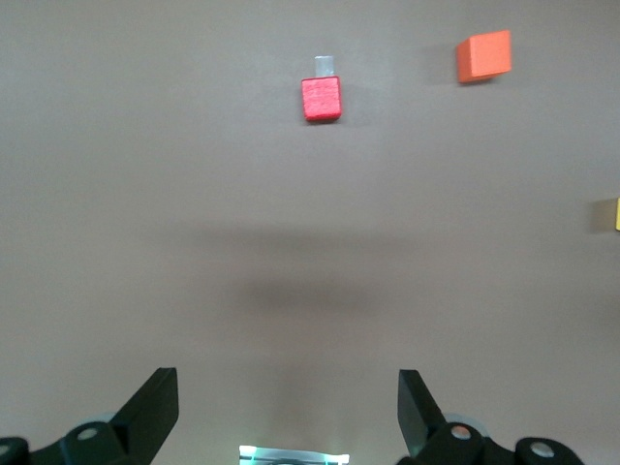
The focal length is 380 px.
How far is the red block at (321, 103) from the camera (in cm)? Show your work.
Real size ~ 5.3 cm
Edge pixels: (320, 78), (323, 119)
Size in the image = sqrt((323 - 320)**2 + (119 - 78)**2) = 41 px
Distance = focal length * real size / size in the image = 380 * 5.3 / 41 = 49.1 cm
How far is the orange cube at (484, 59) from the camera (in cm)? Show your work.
Real size ~ 5.4 cm
Edge pixels: (481, 34), (487, 78)
Size in the image = sqrt((487 - 481)**2 + (78 - 34)**2) = 44 px
Distance = focal length * real size / size in the image = 380 * 5.4 / 44 = 46.6 cm
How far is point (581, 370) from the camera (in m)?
0.633
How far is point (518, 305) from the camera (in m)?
0.608
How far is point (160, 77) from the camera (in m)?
0.537
